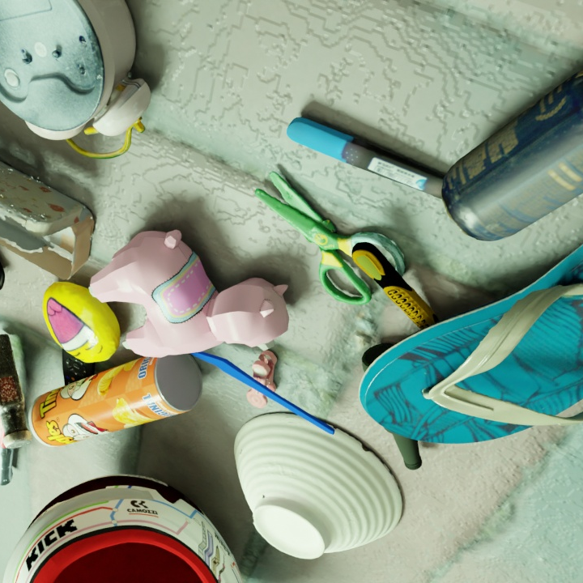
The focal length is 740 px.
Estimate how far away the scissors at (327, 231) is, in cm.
54.3
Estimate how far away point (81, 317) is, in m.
0.720
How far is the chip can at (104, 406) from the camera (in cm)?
76.8
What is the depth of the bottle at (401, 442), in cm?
60.9
